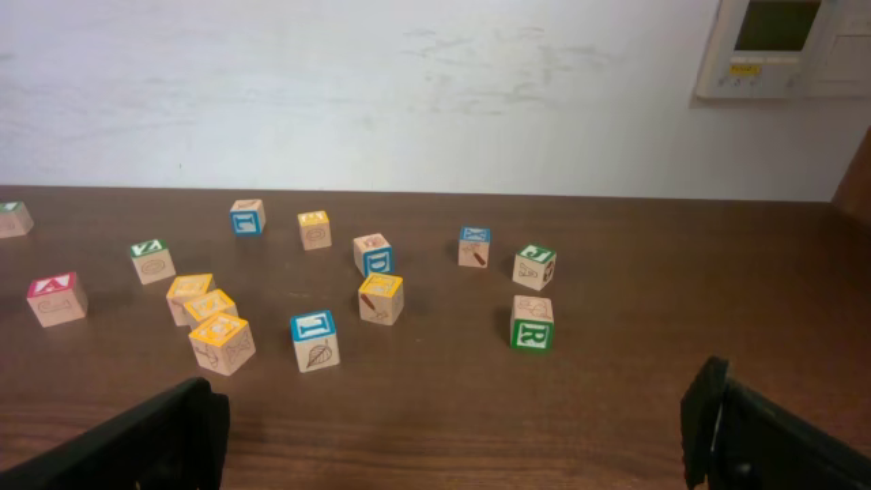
[request] Given the gripper's current pointing direction, how far ahead of the fingertips is the cube seen at x=222, y=340? A rough figure will do. Answer in a sentence.
[reply] The approach depth from the fingertips to the cube seen at x=222, y=340 is about 18 cm.
[request] Lateral shift needed to align the end effector with the cube seen at x=222, y=340? A rough figure will do. Answer in a sentence.
[reply] Measured sideways from the fingers, the position of the cube seen at x=222, y=340 is 15 cm to the left.
